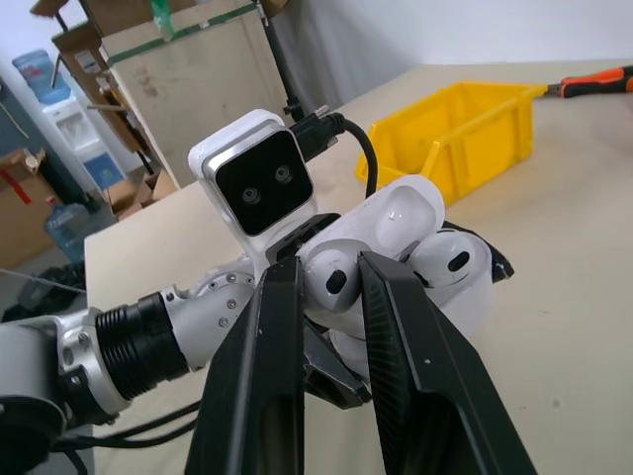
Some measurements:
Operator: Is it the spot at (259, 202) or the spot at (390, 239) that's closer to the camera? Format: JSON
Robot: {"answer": "spot at (390, 239)"}
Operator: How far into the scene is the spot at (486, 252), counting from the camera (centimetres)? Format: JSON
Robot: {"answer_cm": 12.1}
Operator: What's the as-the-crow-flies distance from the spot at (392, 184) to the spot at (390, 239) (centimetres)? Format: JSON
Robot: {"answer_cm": 1.8}
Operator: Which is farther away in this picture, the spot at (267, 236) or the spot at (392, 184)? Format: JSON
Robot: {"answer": "spot at (267, 236)"}
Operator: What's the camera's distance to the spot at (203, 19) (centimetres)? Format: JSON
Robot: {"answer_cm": 89.2}
